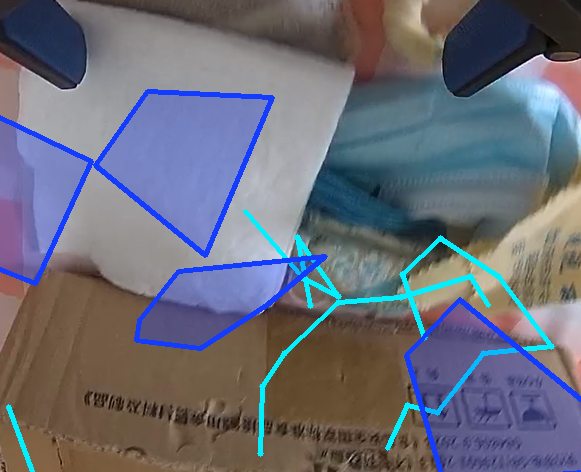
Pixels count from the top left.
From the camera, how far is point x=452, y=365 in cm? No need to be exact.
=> Approximately 22 centimetres.
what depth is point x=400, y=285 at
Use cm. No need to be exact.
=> I'd estimate 18 centimetres.
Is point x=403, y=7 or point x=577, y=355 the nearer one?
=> Point x=403, y=7 is closest.
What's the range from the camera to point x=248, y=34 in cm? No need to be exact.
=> That's 14 centimetres.
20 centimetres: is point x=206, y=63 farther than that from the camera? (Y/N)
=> N
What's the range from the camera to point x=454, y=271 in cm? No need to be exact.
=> Roughly 18 centimetres.
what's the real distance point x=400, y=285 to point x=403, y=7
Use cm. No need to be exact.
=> Straight line: 9 centimetres.
